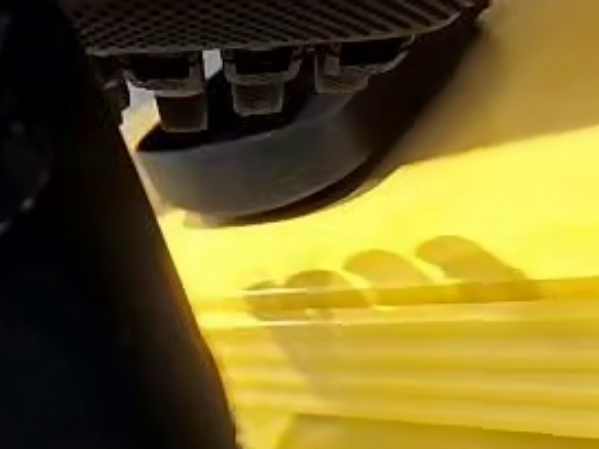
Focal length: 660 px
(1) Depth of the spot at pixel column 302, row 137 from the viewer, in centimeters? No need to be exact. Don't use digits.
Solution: twenty-seven centimetres
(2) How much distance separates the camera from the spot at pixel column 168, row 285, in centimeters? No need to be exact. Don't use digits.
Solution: seven centimetres
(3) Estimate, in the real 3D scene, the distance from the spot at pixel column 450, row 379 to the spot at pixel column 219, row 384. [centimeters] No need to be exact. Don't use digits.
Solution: fifteen centimetres
